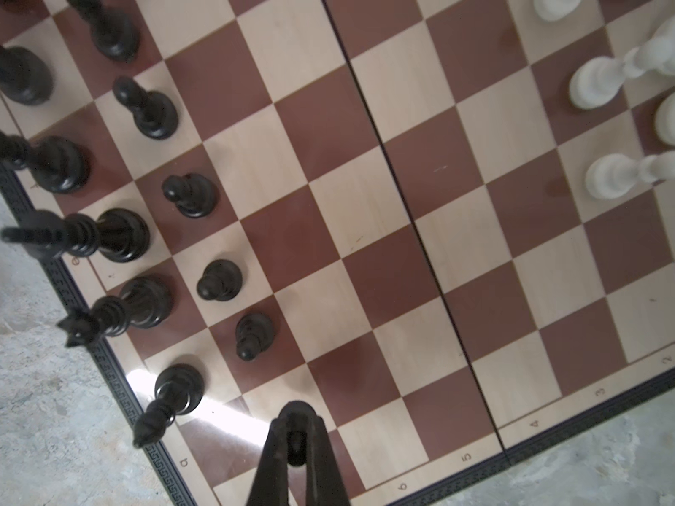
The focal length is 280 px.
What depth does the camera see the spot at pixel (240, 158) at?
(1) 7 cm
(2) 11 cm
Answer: (2) 11 cm
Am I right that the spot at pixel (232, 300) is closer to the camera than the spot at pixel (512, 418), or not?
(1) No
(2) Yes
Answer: (2) Yes
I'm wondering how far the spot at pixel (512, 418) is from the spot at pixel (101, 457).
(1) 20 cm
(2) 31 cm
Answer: (1) 20 cm
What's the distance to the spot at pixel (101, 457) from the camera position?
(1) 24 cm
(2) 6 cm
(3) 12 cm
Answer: (3) 12 cm
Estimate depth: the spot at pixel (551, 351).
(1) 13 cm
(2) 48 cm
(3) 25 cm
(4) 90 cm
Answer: (1) 13 cm
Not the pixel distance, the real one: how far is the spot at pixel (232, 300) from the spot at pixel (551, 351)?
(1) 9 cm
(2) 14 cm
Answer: (2) 14 cm
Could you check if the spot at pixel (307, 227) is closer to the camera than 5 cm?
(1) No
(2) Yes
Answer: (1) No
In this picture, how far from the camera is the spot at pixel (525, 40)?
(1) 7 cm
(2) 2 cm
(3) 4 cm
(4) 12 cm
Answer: (4) 12 cm
